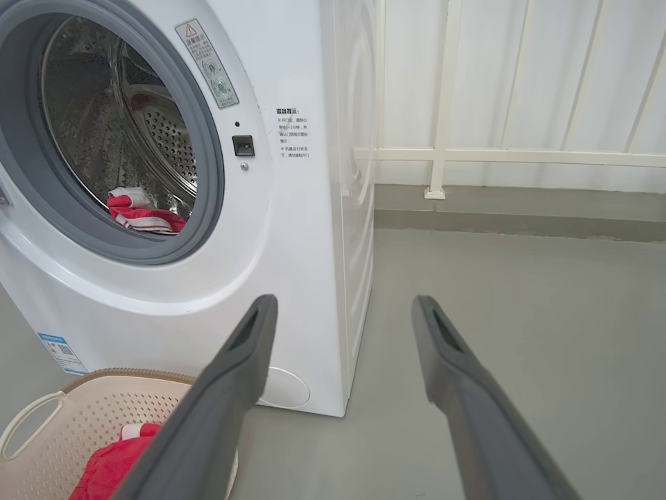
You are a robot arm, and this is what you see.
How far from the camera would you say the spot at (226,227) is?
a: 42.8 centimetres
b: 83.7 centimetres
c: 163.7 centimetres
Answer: a
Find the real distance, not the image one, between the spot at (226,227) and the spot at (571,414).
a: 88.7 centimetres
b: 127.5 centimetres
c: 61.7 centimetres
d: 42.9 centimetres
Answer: c
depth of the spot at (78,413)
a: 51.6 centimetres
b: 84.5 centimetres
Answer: a
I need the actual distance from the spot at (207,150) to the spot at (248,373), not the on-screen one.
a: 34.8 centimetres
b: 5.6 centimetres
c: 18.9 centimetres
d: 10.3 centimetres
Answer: a
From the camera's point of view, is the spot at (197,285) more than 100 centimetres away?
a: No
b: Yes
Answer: a
